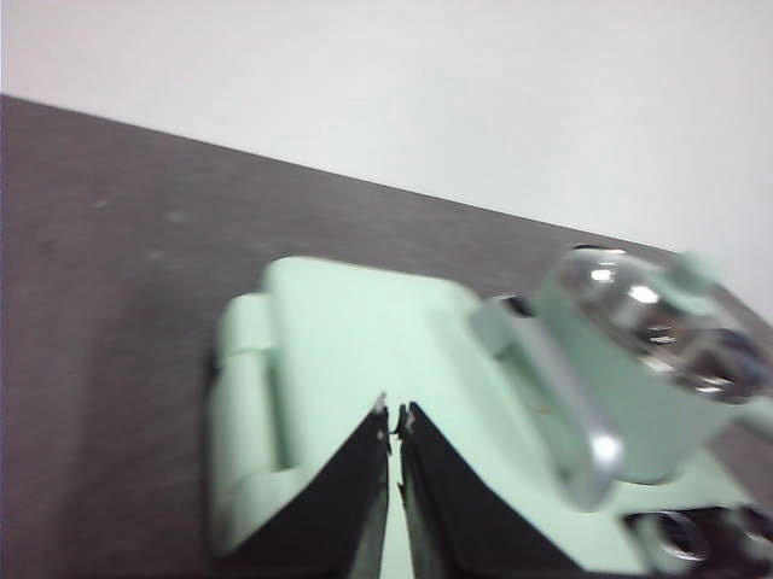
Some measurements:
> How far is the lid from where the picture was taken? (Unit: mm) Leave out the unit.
360
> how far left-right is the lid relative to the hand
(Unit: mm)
right 172
